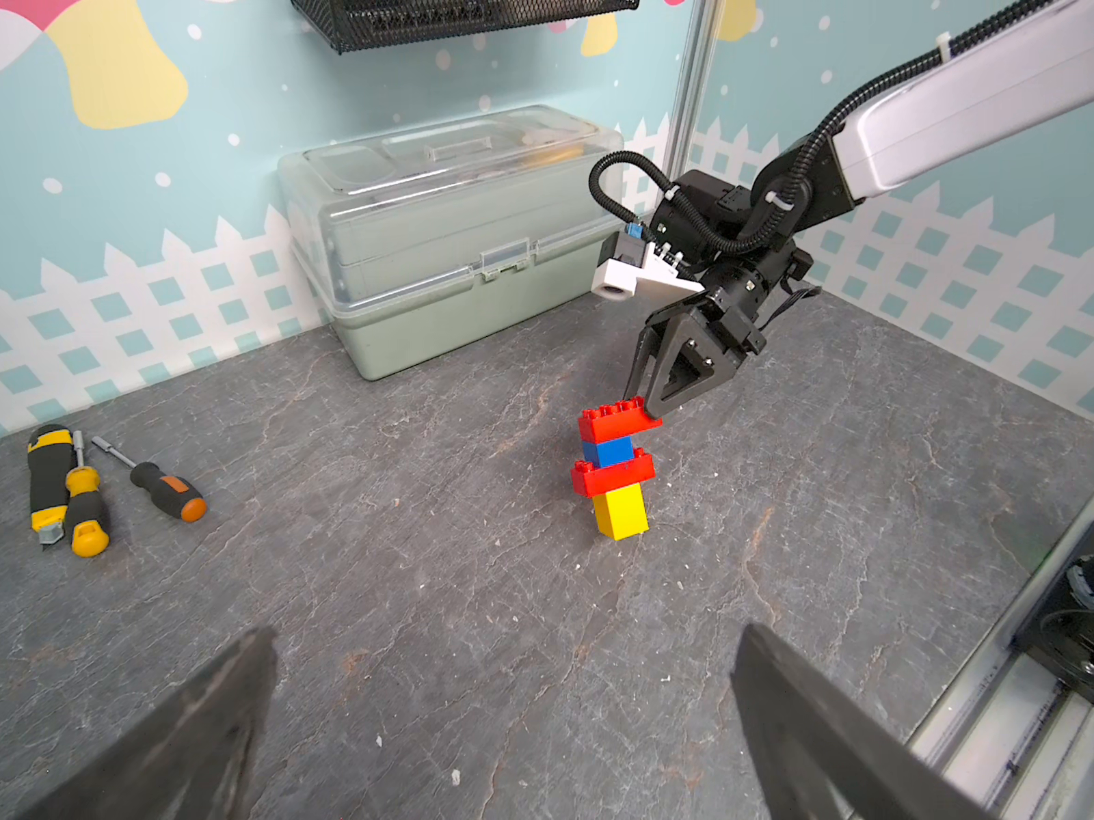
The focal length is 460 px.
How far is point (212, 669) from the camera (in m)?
0.075
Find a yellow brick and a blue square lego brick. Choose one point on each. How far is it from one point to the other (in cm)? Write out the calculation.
Yellow brick: pixel (621, 514), depth ≈ 38.9 cm
Blue square lego brick: pixel (608, 454), depth ≈ 38.0 cm
Offset across the image ≈ 5.1 cm
Depth offset = 38.9 - 38.0 = 0.9 cm
Total distance = √(offset across the image² + depth offset²) = √(5.1² + 0.9²) = 5.2 cm
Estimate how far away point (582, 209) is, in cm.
60.2
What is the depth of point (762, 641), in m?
0.092
